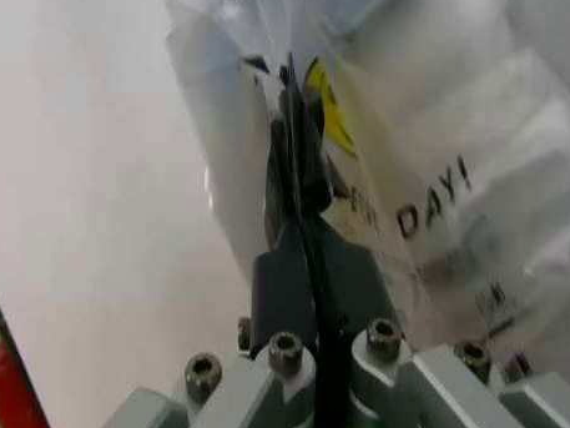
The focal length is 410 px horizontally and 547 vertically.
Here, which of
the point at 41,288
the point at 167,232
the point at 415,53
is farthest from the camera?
the point at 41,288

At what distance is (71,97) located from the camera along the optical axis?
0.556 meters

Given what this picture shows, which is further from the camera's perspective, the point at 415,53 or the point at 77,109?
the point at 77,109

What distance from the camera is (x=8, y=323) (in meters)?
0.791

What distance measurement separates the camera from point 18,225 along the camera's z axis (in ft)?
2.268

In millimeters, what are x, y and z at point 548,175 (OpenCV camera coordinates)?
(156, -17, 250)

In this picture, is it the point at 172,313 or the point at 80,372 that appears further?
the point at 80,372

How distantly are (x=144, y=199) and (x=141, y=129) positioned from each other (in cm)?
7.1

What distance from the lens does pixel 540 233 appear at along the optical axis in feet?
0.831

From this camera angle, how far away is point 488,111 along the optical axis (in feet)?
0.853

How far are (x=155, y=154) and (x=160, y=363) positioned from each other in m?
0.242

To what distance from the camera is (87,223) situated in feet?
1.963

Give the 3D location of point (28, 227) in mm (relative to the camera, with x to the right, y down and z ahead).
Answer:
(-450, 18, 679)

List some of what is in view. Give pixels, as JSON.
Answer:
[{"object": "bag", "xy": [429, 169]}]

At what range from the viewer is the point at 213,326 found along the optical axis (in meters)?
0.522

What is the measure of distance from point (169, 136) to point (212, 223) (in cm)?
9.6

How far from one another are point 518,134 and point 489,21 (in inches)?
2.21

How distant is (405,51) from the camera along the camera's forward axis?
0.887 feet
